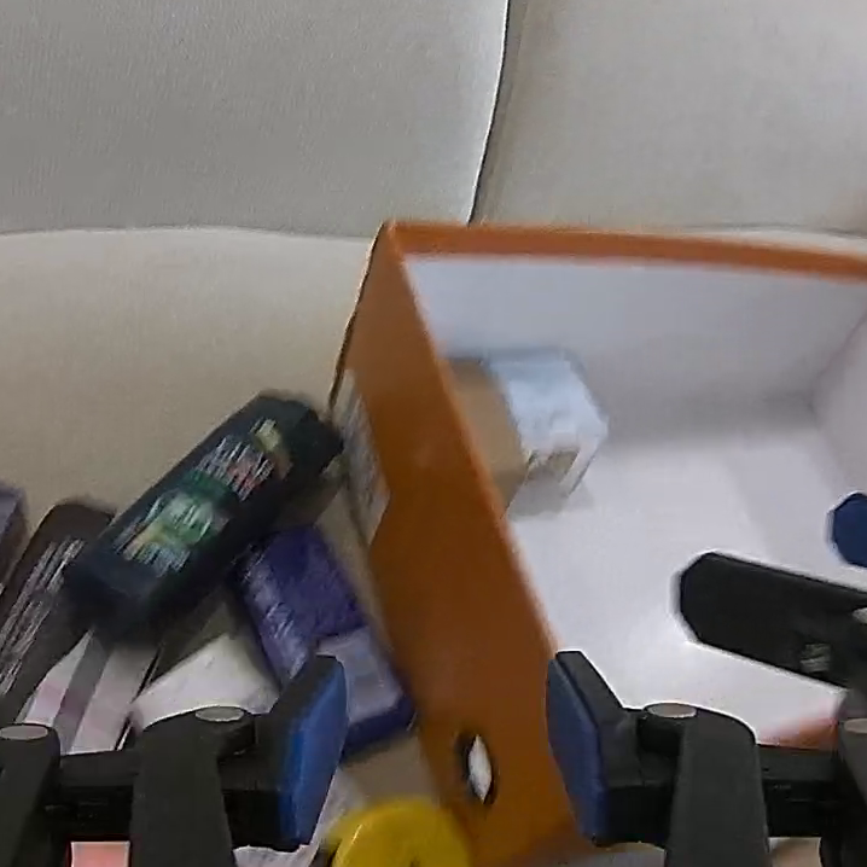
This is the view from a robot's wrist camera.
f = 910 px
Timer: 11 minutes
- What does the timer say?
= 11 minutes
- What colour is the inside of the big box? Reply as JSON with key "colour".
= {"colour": "white"}
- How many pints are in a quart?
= 2 pints
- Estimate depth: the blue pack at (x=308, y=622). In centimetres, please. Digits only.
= 30.6
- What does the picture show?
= A gripper's fingers are in front of an open orange box with a white interior, with various packaged items piled beside it on a pale sofa.
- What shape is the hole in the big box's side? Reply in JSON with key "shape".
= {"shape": "oval"}
